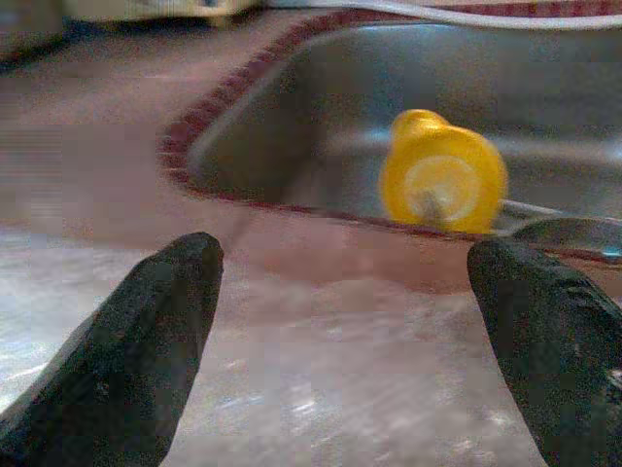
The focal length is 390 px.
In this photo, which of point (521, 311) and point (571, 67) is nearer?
point (521, 311)

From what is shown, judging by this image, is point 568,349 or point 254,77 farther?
point 254,77

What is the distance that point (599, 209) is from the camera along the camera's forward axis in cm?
37.2

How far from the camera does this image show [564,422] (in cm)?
6.7

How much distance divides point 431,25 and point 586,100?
170mm

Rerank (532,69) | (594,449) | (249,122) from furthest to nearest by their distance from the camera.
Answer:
(532,69) → (249,122) → (594,449)

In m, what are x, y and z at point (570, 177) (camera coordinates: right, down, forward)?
(0.276, -0.053, 0.405)

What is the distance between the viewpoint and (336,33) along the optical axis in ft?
1.369

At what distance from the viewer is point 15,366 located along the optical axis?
0.118m

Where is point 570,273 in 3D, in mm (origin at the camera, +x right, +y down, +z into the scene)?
(49, 9, 73)

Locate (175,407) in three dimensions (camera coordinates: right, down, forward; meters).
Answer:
(-0.024, 0.033, 0.071)

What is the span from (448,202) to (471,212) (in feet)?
0.076

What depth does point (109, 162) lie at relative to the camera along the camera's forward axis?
9.44 inches

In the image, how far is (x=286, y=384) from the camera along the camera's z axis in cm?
9.9

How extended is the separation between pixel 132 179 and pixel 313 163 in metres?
0.248

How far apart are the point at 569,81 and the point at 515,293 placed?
396mm

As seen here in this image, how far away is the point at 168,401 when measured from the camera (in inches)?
2.69

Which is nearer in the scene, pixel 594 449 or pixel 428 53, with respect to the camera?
pixel 594 449

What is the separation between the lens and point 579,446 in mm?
63

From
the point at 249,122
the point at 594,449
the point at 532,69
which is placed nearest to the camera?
the point at 594,449

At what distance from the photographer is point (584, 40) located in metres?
0.353

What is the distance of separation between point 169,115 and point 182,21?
213 millimetres

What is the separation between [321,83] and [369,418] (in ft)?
1.297
